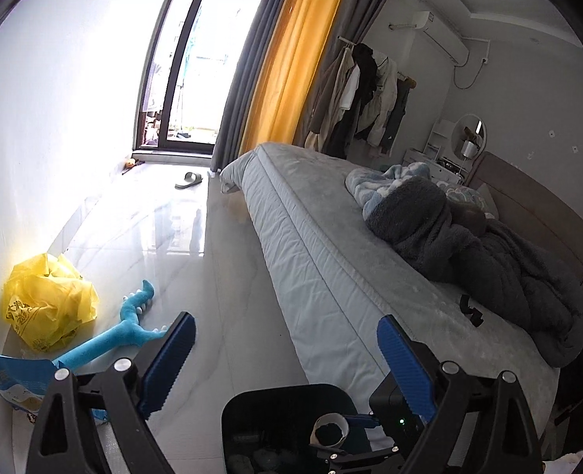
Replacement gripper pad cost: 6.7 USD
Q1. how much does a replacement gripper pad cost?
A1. A replacement gripper pad costs 6.7 USD.

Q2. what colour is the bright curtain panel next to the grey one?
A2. Orange-yellow

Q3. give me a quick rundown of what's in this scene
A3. It's a bedroom with a long bed running toward the back, with a dark grey blanket bunched up on it and clothes hanging behind. On the left there's a pale floor with a crumpled plastic bag and a teal object near a tall window with curtains. Black gripper parts and an open black container are at the bottom of the view.

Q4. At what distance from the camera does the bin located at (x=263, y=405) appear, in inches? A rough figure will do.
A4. 12in.

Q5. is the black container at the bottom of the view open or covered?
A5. Open at the top

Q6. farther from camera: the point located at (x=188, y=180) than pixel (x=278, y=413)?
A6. Yes

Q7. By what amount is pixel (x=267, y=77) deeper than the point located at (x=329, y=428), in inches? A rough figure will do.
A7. 50in, approximately.

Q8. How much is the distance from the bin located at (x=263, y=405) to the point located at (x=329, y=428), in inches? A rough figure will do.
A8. Roughly 5in in a straight line.

